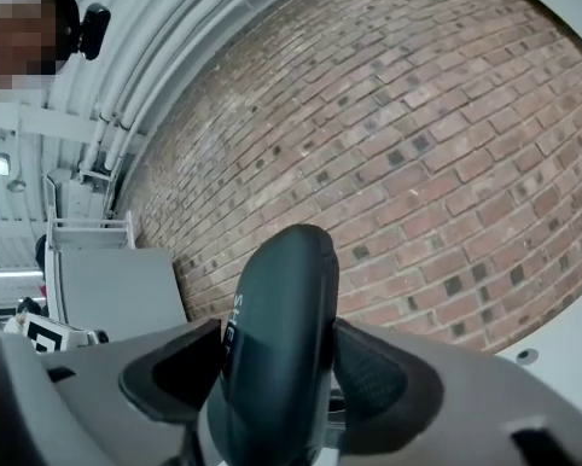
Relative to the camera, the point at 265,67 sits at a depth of 62.9 cm.
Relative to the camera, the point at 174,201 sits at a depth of 90.7 cm.
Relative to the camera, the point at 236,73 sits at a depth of 71.1 cm.
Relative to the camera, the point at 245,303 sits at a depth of 9.4 cm.
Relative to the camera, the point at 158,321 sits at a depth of 60.3 cm.
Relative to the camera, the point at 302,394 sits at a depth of 6.8 cm.
